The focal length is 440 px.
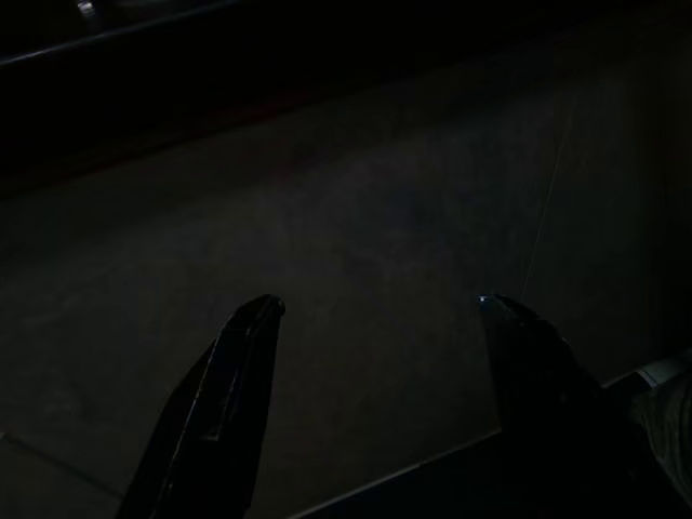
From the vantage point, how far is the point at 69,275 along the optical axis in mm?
274

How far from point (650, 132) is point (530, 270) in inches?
6.68

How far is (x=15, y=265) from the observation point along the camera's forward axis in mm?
257

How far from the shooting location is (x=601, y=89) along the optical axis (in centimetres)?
34.4

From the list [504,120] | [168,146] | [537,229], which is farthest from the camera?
[537,229]

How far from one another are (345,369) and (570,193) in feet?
0.932

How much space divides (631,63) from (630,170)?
12.5cm

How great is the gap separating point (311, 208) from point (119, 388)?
0.728 ft

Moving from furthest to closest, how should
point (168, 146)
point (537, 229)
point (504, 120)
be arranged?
point (537, 229) → point (504, 120) → point (168, 146)

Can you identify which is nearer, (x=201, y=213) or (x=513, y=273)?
(x=201, y=213)

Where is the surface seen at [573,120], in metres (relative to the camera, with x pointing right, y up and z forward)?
(0.179, 0.107, 0.355)

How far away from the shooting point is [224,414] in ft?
0.238

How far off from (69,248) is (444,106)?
0.835 feet

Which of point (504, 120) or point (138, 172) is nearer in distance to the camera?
point (138, 172)

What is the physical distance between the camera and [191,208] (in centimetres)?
27.4

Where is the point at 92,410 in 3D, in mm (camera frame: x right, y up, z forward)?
(-216, -132, 362)

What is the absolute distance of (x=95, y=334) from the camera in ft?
1.024

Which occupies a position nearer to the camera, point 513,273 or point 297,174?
point 297,174

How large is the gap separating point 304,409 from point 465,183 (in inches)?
11.93

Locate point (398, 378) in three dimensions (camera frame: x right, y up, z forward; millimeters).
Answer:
(56, -150, 523)

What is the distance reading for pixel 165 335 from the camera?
337 millimetres

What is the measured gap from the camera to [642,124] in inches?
15.39

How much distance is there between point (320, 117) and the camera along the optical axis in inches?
10.53
